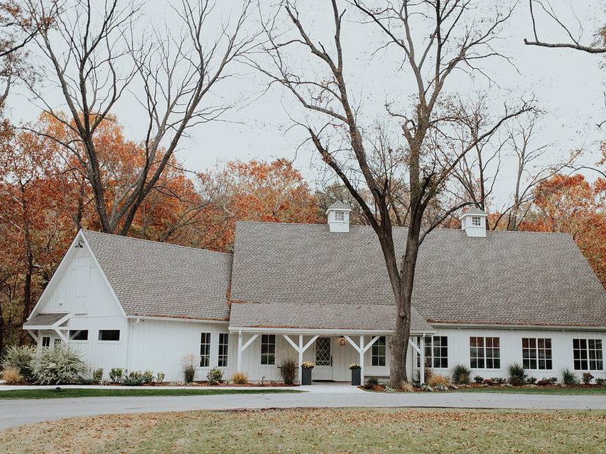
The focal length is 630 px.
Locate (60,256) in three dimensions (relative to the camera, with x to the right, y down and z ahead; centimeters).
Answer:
(-1288, 156, 3364)

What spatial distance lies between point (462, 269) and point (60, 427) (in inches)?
826

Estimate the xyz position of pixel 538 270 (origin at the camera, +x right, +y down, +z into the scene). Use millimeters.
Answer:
(10977, 2033, 29069)

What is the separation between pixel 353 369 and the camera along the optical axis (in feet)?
77.4

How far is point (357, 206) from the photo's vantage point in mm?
41780

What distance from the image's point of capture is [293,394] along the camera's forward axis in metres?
19.6

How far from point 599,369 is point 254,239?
15998 mm

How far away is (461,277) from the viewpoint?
2850 centimetres

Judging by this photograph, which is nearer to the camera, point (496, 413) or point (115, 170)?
point (496, 413)

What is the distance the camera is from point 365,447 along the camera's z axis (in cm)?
995

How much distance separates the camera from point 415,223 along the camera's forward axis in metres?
22.3

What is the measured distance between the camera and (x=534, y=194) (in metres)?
39.5

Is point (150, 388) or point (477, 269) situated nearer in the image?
point (150, 388)

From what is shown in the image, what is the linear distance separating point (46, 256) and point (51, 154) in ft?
17.9

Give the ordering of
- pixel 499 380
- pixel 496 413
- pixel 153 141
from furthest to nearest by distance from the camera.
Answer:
pixel 153 141
pixel 499 380
pixel 496 413

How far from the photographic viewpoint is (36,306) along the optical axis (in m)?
25.4

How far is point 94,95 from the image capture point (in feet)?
97.6

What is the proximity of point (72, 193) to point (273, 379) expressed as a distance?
1713 cm

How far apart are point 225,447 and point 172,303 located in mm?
14516

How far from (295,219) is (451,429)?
3174 cm

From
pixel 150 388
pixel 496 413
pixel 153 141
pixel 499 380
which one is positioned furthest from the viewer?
pixel 153 141

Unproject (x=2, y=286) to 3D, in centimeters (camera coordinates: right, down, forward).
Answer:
(-1604, 317, 3392)

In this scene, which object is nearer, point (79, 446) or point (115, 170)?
point (79, 446)
